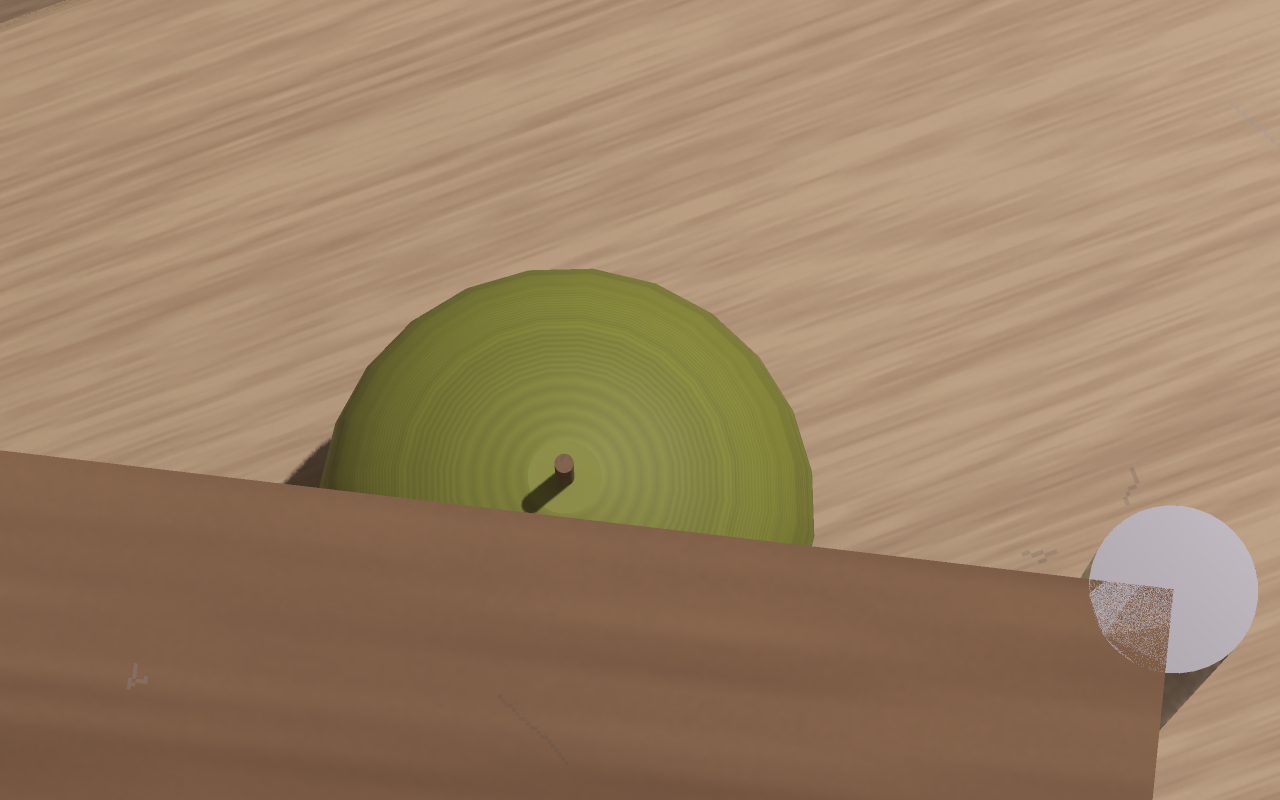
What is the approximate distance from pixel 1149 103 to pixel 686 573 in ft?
1.12

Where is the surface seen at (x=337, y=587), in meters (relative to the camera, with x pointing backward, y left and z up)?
(-0.383, 0.024, -0.015)

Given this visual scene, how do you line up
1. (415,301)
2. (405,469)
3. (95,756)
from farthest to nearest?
(415,301) > (405,469) > (95,756)

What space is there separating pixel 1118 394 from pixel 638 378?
0.09 m

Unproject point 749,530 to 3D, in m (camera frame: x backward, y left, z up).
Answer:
(-0.648, -0.014, -0.017)

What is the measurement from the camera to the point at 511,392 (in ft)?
2.11

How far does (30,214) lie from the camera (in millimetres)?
710

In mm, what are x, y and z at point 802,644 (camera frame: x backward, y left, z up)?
(-383, -13, -19)

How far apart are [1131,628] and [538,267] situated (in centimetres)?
33.2

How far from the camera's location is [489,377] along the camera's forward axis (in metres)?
0.65

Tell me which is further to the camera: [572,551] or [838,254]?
[838,254]

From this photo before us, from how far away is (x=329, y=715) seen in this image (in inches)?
15.01

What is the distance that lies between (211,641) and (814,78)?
343mm

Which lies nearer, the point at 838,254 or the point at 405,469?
the point at 405,469

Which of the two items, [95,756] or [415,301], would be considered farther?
[415,301]

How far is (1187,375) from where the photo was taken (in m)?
0.71

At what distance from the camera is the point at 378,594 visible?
38.3 cm

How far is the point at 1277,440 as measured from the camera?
27.74 inches

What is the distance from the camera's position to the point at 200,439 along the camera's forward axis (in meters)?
0.70

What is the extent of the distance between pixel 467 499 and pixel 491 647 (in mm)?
259

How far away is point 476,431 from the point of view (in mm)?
643

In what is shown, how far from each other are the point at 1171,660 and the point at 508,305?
280mm

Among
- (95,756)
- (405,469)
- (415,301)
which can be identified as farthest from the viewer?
(415,301)
